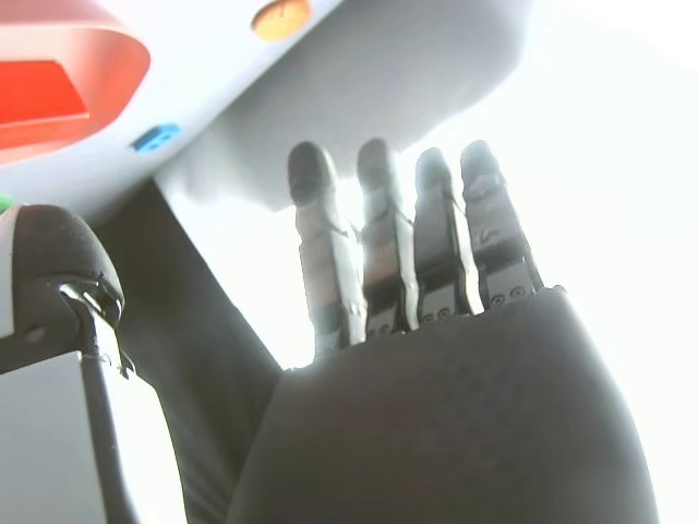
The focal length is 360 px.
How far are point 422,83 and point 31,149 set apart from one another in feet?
0.859

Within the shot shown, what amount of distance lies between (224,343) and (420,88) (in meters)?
0.626

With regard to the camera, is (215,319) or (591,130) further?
(215,319)

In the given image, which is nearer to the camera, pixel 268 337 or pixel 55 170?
pixel 55 170

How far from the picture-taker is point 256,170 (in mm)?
424

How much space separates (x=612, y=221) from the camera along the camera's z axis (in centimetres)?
33.1

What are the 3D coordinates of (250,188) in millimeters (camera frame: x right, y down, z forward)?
(-152, -112, 444)

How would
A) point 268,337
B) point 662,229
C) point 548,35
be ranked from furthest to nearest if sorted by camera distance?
point 268,337 > point 662,229 > point 548,35

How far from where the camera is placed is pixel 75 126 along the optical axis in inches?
8.12

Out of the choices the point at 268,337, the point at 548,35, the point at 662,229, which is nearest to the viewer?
the point at 548,35

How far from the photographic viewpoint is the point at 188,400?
0.708 metres

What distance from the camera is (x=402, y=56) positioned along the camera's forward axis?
0.908ft

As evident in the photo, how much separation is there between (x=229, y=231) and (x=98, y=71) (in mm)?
327

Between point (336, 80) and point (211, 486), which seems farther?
point (211, 486)

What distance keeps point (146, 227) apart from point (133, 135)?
0.438 metres

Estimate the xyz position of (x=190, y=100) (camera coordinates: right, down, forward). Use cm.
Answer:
(-15.6, -15.2, 30.5)

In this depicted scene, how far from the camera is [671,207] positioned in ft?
1.030

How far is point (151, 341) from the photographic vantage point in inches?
27.30

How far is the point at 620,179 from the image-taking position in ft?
1.011

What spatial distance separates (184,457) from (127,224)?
468 millimetres

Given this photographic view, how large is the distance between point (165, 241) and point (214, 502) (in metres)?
0.524

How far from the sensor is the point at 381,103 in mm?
310

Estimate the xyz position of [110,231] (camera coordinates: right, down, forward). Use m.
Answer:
(-0.502, -0.089, 0.682)
